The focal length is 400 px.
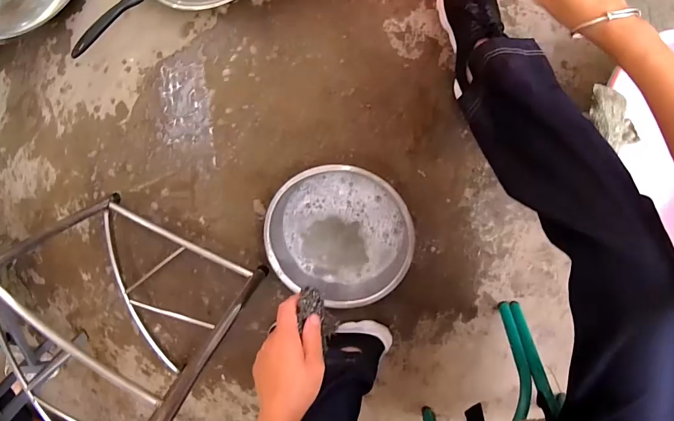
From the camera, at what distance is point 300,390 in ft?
1.169

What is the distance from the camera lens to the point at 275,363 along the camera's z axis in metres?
0.372

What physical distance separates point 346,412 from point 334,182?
0.367 m

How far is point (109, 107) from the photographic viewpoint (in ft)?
2.398

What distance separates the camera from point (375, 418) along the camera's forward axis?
2.835 ft

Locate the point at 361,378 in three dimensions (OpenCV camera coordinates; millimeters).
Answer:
(38, 282, 633)

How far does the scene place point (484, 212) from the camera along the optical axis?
67.3cm

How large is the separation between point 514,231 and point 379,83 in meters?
0.357

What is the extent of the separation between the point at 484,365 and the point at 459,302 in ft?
0.590

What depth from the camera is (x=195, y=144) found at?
72.8cm

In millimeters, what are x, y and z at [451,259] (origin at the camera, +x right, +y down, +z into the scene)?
(208, 88, 705)

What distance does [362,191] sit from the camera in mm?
663

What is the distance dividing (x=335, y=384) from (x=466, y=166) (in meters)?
0.416

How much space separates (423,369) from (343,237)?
13.88 inches

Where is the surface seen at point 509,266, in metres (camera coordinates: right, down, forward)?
(0.321, 0.104, 0.696)

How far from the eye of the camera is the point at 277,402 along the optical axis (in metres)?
0.350

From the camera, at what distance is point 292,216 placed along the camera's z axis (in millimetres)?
703
